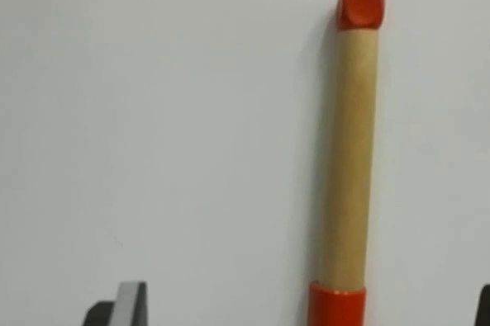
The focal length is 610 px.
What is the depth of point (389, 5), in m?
0.186
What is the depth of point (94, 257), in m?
0.215
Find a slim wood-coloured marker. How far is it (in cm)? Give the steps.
Position in the image: (334, 301)
Edge pixels: (324, 207), (369, 211)
Size in pixels = sqrt((369 - 324)**2 + (211 - 207)**2) = 45 px
Physical size ~ 1.4 cm
Depth = focal length * physical size / size in pixels = 610 * 1.4 / 45 = 19.0 cm
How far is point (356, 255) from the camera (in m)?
0.189
